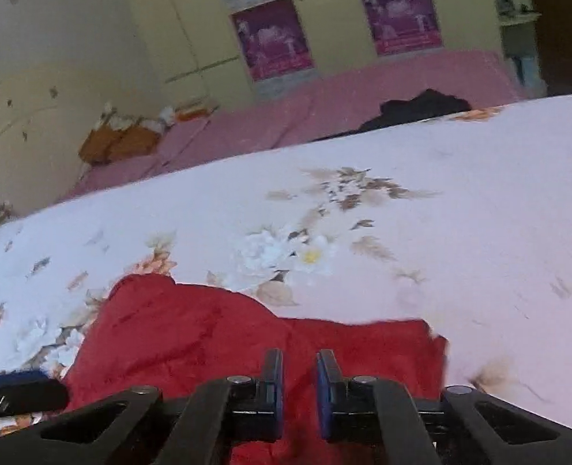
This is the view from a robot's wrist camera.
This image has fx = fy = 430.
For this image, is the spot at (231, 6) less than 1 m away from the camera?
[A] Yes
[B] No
B
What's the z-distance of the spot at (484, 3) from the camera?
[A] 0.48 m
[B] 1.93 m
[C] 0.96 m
B
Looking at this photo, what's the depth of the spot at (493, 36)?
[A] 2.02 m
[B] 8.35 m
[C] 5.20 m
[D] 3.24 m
A
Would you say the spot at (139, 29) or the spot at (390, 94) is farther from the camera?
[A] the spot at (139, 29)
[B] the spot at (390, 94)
A
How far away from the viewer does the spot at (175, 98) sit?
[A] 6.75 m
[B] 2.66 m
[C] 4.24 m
B
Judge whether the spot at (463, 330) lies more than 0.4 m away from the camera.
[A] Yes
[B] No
B
